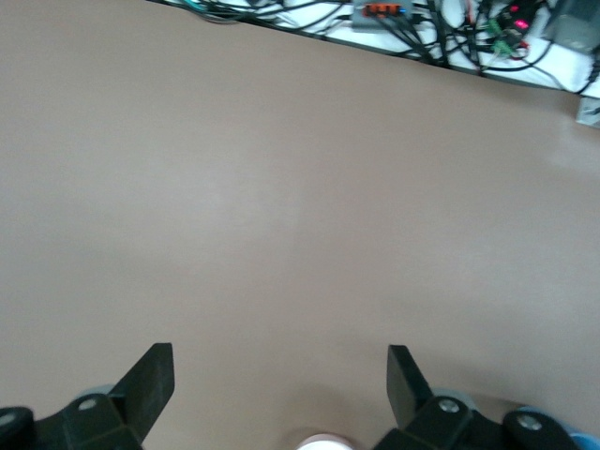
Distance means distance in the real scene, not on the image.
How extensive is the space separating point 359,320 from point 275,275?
148mm

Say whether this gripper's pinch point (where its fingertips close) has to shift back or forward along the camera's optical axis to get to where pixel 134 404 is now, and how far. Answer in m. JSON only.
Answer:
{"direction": "back", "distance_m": 0.047}

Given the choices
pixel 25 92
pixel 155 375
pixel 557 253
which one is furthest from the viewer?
pixel 25 92

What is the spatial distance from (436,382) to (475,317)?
4.51 inches

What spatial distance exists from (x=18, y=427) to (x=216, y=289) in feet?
1.602

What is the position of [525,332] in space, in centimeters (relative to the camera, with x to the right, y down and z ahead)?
(33.4, 15.5, 54.1)

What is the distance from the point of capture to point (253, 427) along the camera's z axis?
1.836ft

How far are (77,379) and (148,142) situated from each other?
0.401 meters

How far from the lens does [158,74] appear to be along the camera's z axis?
0.605m

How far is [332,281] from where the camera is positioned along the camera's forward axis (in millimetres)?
565

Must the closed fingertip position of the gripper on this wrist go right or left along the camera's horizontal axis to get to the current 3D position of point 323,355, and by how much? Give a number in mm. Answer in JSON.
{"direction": "right", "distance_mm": 43}

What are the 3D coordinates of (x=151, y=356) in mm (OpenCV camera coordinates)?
(-57, 48, 135)

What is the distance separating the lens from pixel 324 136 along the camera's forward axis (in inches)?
22.83

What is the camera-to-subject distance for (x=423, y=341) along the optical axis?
550mm

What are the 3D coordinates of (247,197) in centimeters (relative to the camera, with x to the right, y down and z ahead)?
(-8.9, -5.1, 58.2)

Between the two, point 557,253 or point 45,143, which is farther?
point 45,143

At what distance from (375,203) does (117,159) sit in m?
0.429

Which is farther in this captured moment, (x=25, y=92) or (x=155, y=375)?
(x=25, y=92)

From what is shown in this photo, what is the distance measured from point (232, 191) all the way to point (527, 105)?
0.483 meters

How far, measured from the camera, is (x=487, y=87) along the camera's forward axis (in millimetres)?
568

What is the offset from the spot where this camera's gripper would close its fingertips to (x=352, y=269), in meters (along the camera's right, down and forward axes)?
(0.088, 0.000, 0.400)

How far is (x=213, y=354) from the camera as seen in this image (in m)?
0.571

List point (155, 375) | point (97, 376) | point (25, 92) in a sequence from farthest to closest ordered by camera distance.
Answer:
point (25, 92), point (97, 376), point (155, 375)

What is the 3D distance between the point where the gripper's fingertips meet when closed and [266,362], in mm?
428

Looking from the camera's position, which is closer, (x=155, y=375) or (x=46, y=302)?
(x=155, y=375)

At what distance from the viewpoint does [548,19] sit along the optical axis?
55.8 cm

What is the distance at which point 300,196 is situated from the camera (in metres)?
0.576
